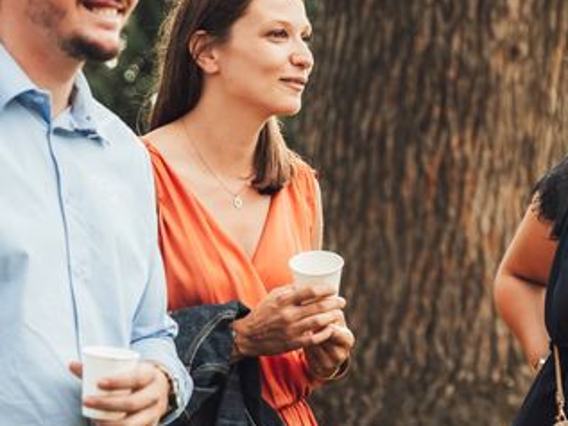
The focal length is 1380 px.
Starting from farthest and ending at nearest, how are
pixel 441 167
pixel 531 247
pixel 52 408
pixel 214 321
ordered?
pixel 441 167 → pixel 531 247 → pixel 214 321 → pixel 52 408

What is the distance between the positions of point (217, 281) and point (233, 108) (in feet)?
1.39

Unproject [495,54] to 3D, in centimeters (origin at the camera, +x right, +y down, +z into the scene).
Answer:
(99, -75, 647)

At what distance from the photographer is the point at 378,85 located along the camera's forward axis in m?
6.64

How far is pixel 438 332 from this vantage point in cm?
653

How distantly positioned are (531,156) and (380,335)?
1123 millimetres

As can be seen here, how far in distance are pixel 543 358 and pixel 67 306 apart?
1.53m

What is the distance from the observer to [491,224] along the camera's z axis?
21.4 ft

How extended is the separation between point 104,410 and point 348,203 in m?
4.47

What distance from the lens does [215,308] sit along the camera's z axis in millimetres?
3009

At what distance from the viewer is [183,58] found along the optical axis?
3.32 meters

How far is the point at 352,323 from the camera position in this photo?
6684 millimetres

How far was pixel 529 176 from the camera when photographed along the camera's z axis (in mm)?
6563

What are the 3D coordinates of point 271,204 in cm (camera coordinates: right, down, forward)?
(-3, -2, 329)

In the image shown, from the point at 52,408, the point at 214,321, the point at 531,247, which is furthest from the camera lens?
the point at 531,247

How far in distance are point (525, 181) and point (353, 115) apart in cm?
89

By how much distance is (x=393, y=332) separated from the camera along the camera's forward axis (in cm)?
659

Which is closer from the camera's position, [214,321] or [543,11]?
[214,321]

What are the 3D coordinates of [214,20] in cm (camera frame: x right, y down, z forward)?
(-16, -45, 326)

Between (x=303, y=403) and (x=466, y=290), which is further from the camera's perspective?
(x=466, y=290)

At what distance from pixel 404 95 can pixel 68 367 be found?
442cm

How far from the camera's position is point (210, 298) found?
3.10m
